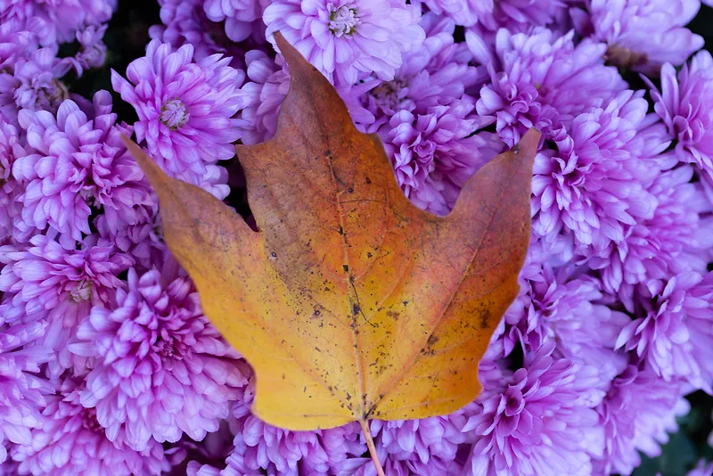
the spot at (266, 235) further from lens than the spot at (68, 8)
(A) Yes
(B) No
B
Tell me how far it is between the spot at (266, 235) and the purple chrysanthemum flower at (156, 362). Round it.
2 inches
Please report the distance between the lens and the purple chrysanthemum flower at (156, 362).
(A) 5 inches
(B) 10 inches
B
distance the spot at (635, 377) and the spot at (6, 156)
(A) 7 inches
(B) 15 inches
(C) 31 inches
A
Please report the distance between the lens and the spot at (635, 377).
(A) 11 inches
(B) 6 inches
A
